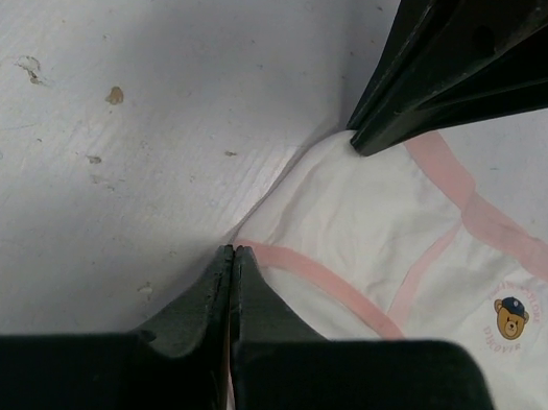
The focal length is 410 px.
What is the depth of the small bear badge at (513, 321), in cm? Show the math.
True size ≈ 2.2 cm
Edges: (509, 297), (516, 338)
Size in the image = √((516 - 509)² + (338 - 297)²) = 42 px
Depth = focal length · true size / size in the image = 410 · 2.2 / 42 = 21.5 cm
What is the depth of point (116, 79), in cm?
14.2
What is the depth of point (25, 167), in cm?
12.9
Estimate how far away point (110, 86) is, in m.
0.141
